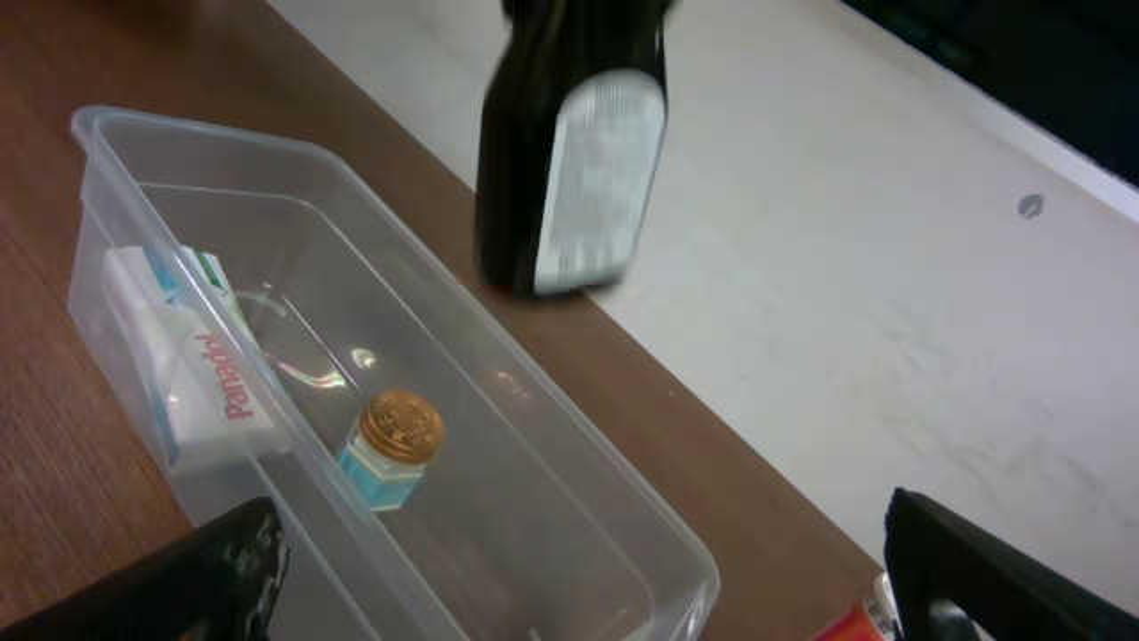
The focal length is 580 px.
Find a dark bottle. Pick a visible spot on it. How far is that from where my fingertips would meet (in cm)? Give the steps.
Where the fingertips would meet: at (563, 531), depth ≈ 9.5 cm
Dark bottle: at (575, 105), depth ≈ 14.1 cm
Ahead = object depth - fingertip depth = 14.1 - 9.5 = 4.6 cm
Right of the fingertips ≈ 0.3 cm
Down from the fingertips ≈ -8.7 cm
Distance = sqrt(ahead^2 + right^2 + down^2) = sqrt(4.6^2 + 0.3^2 + (-8.7)^2) = 9.8 cm
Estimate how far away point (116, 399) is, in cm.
26.2
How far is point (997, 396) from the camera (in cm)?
51.3
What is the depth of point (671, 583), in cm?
25.0
